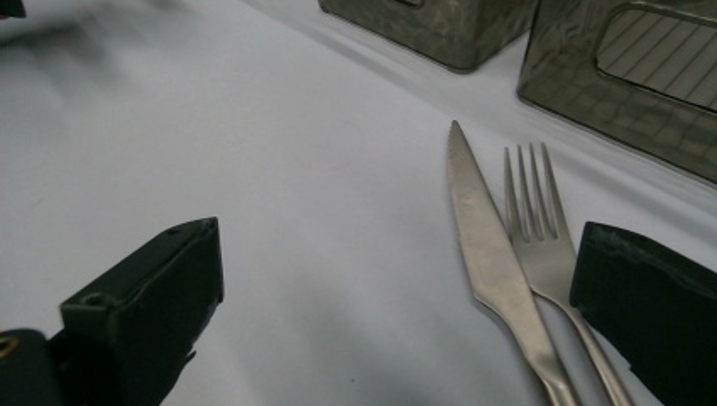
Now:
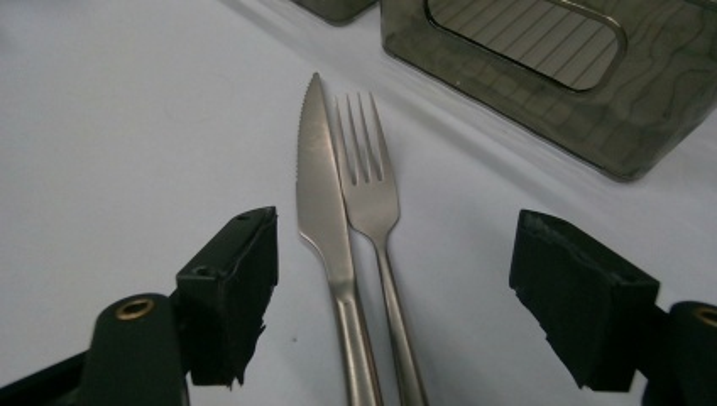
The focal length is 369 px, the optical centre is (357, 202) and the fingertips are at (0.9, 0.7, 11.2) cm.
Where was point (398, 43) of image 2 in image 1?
[534, 90]
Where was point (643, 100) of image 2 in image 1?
out of view
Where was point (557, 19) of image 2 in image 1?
out of view
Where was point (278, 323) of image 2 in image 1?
out of view
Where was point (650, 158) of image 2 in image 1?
out of view
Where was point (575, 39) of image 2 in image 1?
out of view
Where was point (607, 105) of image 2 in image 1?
out of view
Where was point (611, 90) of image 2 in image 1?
out of view
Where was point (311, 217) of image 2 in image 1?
[486, 279]
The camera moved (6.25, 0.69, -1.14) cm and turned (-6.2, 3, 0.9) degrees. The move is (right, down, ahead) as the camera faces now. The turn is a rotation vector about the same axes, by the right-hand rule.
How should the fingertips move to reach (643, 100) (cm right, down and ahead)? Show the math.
Same point in image 1: out of view, so can't triangulate
Estimated depth: about 12.8 cm
Right of the camera = (x - centre x) * depth / focal length = (643 - 357) * 12.8 / 369 = 9.9 cm
Down from the camera = (y - centre y) * depth / focal length = (100 - 202) * 12.8 / 369 = -3.5 cm
Offset = (right, down, depth) - fingertips = (9.9, -3.5, 12.8) - (0.9, 0.7, 11.2) = (9.0, -4.2, 1.6) cm
Between the fingers? no
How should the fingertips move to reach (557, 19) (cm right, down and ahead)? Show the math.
Same point in image 1: out of view, so can't triangulate
Estimated depth: about 13.1 cm
Right of the camera = (x - centre x) * depth / focal length = (557 - 357) * 13.1 / 369 = 7.1 cm
Down from the camera = (y - centre y) * depth / focal length = (19 - 202) * 13.1 / 369 = -6.5 cm
Offset = (right, down, depth) - fingertips = (7.1, -6.5, 13.1) - (0.9, 0.7, 11.2) = (6.2, -7.2, 1.9) cm
Between the fingers? no
